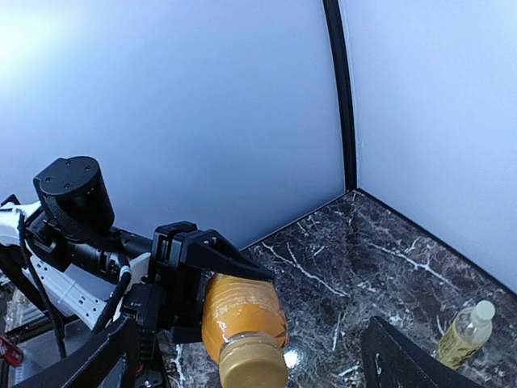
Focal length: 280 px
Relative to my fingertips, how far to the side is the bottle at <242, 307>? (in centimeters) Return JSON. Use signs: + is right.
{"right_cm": -0.6}

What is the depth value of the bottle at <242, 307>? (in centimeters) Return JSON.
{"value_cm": 17.6}

